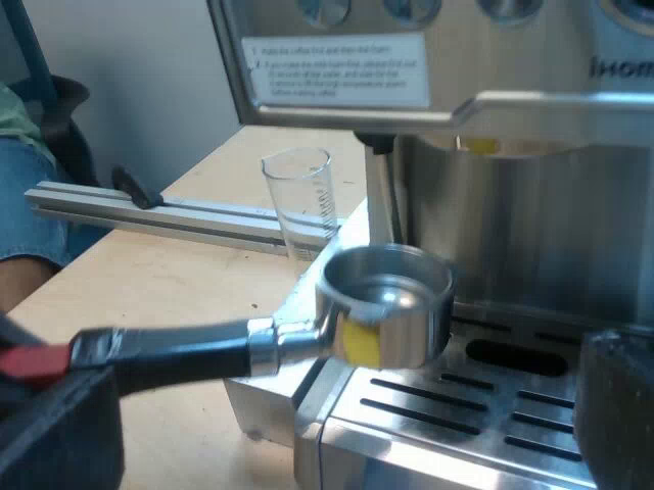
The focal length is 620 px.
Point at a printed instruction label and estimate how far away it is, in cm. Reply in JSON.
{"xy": [317, 70], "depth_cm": 22.8}
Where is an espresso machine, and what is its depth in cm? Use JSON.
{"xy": [501, 114], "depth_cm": 20.8}
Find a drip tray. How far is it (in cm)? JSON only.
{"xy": [480, 419], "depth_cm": 32.2}
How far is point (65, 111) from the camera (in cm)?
131.5
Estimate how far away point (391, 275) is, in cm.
32.9
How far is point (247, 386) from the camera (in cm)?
37.8
